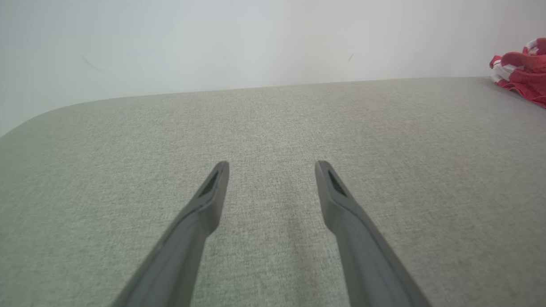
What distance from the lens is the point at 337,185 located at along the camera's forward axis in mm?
88

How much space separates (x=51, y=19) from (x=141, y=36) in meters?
0.158

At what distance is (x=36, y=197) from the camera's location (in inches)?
6.31

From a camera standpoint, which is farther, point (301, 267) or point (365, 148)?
point (365, 148)

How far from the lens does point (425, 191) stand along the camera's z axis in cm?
15.9

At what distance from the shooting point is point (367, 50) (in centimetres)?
48.0

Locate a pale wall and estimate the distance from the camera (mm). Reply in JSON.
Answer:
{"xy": [207, 36], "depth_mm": 412}

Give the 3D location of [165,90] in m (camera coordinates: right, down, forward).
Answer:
(-0.234, -0.137, 0.457)

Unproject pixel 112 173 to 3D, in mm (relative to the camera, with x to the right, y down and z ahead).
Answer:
(-135, 17, 176)

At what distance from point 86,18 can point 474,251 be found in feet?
1.965

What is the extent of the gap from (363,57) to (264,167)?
441 mm

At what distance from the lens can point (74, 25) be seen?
1.190 feet

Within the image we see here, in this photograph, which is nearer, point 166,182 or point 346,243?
point 346,243

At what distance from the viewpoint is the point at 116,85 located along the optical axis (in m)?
0.435

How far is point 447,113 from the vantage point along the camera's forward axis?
249 mm

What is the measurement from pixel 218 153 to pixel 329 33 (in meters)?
0.393

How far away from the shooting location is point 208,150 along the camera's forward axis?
0.196 metres

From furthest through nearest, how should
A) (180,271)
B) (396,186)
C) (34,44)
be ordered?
(34,44) > (396,186) > (180,271)
